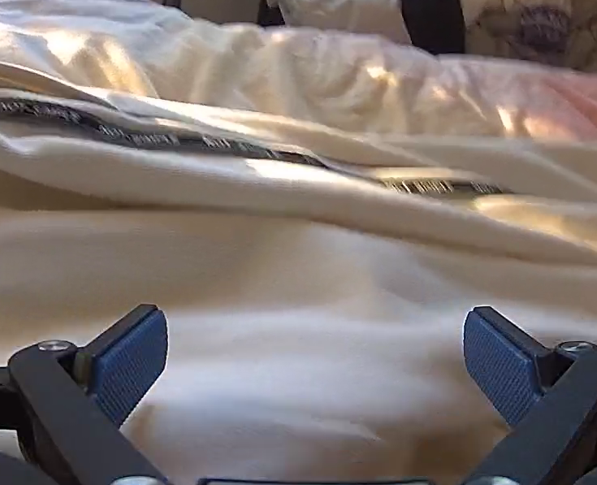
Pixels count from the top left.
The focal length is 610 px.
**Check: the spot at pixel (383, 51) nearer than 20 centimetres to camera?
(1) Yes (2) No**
(2) No

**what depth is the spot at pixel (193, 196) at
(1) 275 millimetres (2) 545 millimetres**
(1) 275 millimetres

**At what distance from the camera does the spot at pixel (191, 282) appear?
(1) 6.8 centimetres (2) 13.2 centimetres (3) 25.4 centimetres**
(3) 25.4 centimetres

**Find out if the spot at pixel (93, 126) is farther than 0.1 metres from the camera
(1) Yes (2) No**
(1) Yes

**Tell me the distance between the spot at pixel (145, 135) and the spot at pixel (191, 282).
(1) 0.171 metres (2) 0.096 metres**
(2) 0.096 metres

